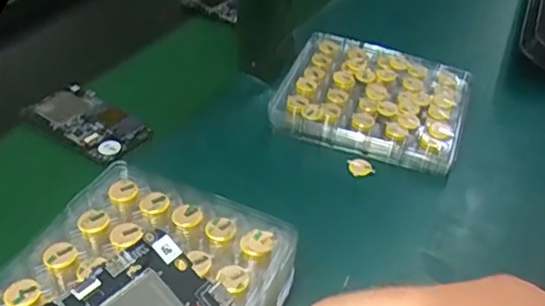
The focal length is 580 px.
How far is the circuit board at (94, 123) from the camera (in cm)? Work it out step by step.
Endpoints: (21, 112), (152, 135)
True size ≈ 13.0 cm
Size in the image = sqrt((152 - 21)^2 + (135 - 112)^2) = 133 px
Distance from the camera = focal length * true size / size in the image = 580 * 13.0 / 133 = 56.7 cm
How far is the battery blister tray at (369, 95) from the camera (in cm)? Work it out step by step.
Endpoints: (283, 79), (462, 129)
True size ≈ 18.3 cm
Size in the image = sqrt((462 - 283)^2 + (129 - 79)^2) = 186 px
Distance from the camera = focal length * true size / size in the image = 580 * 18.3 / 186 = 57.1 cm
